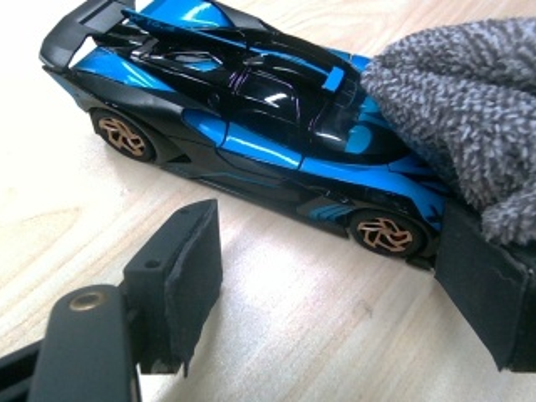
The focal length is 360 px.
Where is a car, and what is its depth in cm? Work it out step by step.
Position in the image: (221, 101)
Opposite edges: (223, 188), (283, 33)
Apparent size = √((283 − 223)² + (188 − 33)²) = 166 px
Real size ≈ 5.2 cm
Distance from the camera = focal length × real size ÷ apparent size = 360 × 5.2 ÷ 166 = 11.3 cm
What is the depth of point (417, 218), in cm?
9.1
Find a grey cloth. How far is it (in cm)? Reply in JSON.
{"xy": [513, 96], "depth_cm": 8.3}
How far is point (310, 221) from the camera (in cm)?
12.2
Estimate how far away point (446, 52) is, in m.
0.09
